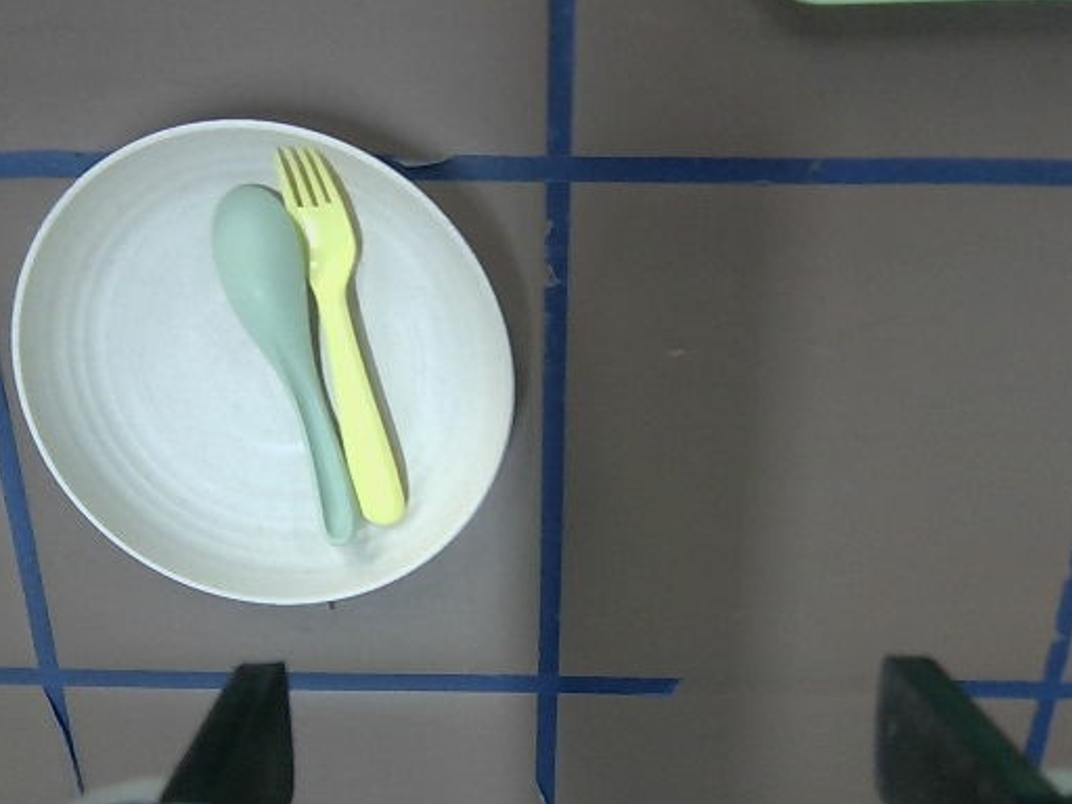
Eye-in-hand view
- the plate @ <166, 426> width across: 19.7 cm
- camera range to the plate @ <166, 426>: 42.1 cm
